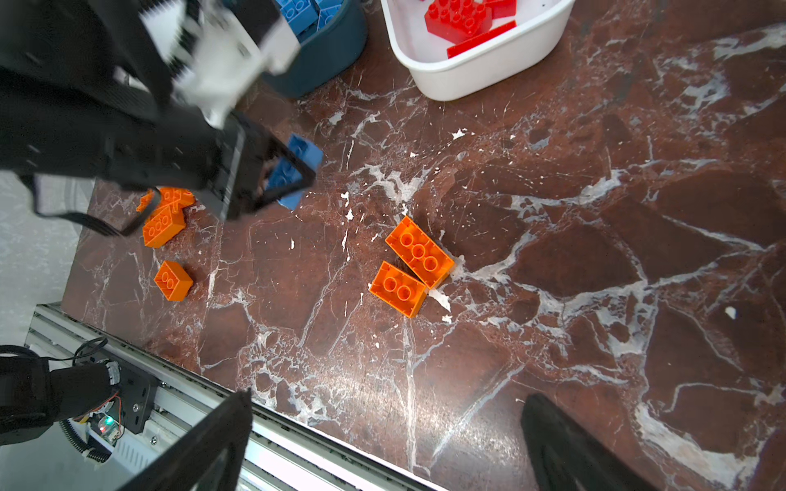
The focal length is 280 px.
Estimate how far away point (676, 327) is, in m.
0.20
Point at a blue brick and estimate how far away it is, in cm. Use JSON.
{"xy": [312, 154], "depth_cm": 27.2}
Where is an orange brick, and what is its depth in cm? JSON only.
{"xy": [407, 241], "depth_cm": 27.2}
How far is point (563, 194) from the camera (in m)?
0.24
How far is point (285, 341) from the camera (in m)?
0.32
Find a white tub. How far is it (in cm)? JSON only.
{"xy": [446, 79], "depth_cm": 25.2}
